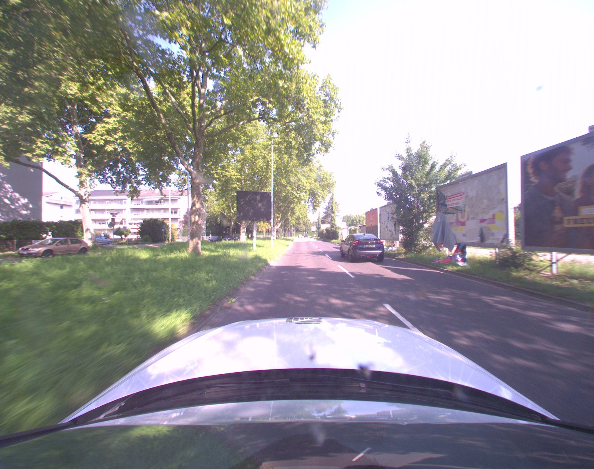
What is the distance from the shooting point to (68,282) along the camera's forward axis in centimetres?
493

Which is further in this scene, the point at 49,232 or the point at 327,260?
the point at 49,232

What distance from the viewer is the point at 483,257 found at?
7.97 meters

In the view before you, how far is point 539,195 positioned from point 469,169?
4496 millimetres

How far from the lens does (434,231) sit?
10.7 meters

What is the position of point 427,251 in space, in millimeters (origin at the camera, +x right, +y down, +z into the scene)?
(6691, 953, 11804)

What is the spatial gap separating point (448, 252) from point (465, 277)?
3.64 m

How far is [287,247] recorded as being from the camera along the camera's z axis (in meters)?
24.4

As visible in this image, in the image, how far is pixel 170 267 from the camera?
268 inches

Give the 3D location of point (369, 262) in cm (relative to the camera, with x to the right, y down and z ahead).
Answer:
(337, 143, 1092)

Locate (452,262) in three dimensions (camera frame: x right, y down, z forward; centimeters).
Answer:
(592, 111, 869)

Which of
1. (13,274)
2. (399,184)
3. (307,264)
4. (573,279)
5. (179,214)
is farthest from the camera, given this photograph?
(179,214)

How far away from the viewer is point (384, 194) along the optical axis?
555 inches

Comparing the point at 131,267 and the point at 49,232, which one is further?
the point at 49,232

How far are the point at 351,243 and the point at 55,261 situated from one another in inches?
462

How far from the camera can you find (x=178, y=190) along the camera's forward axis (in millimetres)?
23896

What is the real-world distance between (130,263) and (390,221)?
15537 millimetres

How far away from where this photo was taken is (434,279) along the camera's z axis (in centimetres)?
688

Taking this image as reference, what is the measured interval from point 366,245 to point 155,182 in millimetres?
12642

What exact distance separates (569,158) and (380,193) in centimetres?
893

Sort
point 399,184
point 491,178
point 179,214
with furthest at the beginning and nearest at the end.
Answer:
point 179,214 > point 399,184 > point 491,178

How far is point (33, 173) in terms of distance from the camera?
25214 millimetres

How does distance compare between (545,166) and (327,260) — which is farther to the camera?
(327,260)
